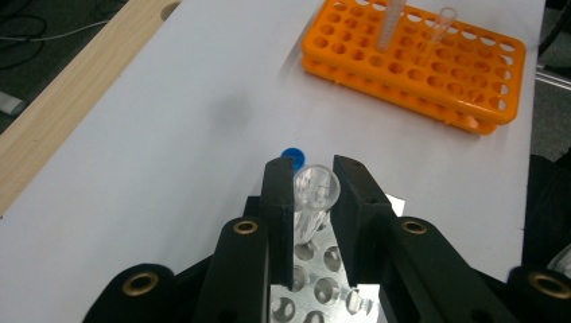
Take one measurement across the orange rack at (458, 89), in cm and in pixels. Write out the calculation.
Physical span ~ 23.8 cm
Edge pixels: (311, 28), (518, 93)
Apparent span = sqrt((518 - 311)**2 + (93 - 28)**2) = 217 px
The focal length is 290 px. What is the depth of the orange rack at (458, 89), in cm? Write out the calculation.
Depth = focal length * physical span / apparent span = 290 * 23.8 / 217 = 31.8 cm
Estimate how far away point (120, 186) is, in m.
0.314
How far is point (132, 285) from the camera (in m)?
0.058
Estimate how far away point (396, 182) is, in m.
0.320
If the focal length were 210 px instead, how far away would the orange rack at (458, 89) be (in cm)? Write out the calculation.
Depth = focal length * physical span / apparent span = 210 * 23.8 / 217 = 23.0 cm
